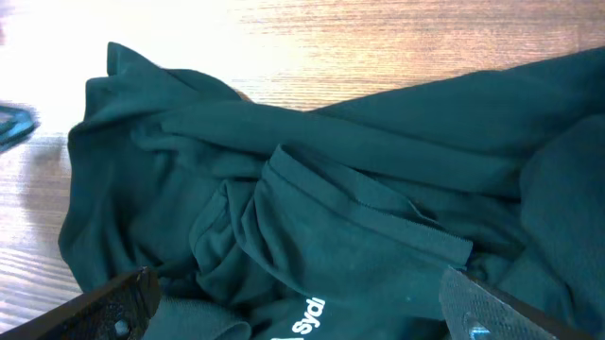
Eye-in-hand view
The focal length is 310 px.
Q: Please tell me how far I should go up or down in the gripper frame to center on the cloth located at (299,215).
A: down: 0.052m
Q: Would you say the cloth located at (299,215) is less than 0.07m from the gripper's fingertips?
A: nope
